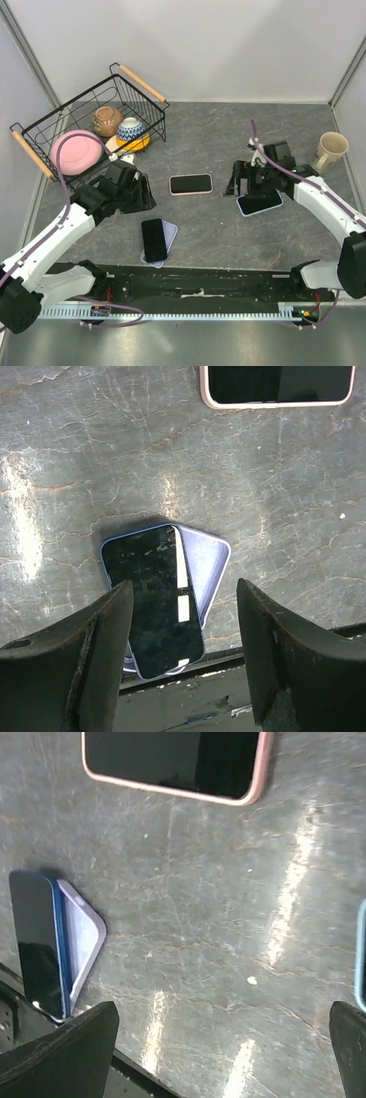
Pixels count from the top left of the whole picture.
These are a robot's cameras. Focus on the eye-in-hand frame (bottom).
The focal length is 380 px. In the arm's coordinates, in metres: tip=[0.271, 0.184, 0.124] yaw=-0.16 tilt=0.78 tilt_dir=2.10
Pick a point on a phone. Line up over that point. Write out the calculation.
Phone: at (37, 943)
Where the gripper would land: (317, 947)
Offset right in the picture ≈ -0.275 m
Offset up in the picture ≈ -0.028 m
Picture right, in the arm's axes = (cos(yaw), sin(yaw)) = (cos(-0.16), sin(-0.16)) = (0.987, -0.159)
Picture up, in the arm's axes = (-sin(yaw), cos(yaw)) = (0.159, 0.987)
Move = offset right × picture right + offset up × picture up = -0.275 × (0.987, -0.159) + (-0.028) × (0.159, 0.987) = (-0.276, 0.016) m
Goal = tip + move = (0.271, 0.184) + (-0.276, 0.016) = (-0.005, 0.200) m
Distance to move = √((-0.276)² + 0.016²) = 0.276 m
Lined up before the move (within 0.02 m)? 0.276 ≥ 0.02, so no
